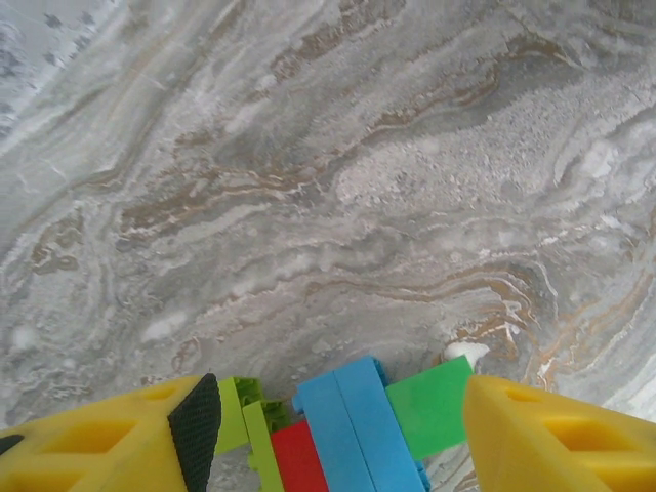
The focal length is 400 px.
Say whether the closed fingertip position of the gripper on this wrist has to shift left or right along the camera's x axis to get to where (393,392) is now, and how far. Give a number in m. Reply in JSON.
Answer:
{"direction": "right", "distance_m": 0.025}

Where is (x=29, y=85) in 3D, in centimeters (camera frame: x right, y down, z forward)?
(-28.4, -15.0, 37.1)

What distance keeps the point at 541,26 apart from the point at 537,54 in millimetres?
23

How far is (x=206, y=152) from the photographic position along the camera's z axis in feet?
0.95

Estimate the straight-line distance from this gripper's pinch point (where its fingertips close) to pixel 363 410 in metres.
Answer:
0.09

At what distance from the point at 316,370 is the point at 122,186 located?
0.20 metres

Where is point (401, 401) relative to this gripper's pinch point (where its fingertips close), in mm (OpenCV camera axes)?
(28, 32, 81)

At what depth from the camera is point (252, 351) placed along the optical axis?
0.23 metres

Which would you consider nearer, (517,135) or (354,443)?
(354,443)

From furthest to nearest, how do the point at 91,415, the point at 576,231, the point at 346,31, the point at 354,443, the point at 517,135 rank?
the point at 346,31, the point at 517,135, the point at 576,231, the point at 354,443, the point at 91,415

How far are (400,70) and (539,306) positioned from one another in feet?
0.58

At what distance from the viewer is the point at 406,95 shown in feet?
0.87

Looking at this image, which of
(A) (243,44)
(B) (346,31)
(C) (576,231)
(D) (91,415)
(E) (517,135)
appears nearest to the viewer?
(D) (91,415)

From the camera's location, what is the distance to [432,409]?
0.559 feet

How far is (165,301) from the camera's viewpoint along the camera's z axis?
0.844 ft

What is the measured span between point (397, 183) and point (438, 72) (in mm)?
86

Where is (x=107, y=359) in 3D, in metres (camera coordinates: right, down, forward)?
(-0.144, 0.072, 0.254)

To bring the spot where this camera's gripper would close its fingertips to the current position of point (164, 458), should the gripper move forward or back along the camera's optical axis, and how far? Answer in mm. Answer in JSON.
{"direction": "back", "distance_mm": 25}

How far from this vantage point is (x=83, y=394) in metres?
0.25

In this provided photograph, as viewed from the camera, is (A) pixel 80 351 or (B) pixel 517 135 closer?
(B) pixel 517 135

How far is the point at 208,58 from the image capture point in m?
0.32

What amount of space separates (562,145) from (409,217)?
9.6 cm

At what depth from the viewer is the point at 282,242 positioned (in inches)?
9.88

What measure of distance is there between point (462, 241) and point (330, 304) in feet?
0.27

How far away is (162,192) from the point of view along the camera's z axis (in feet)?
0.95

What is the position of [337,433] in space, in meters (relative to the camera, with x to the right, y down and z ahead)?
(0.002, 0.081, 0.175)

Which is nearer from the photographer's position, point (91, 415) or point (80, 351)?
point (91, 415)
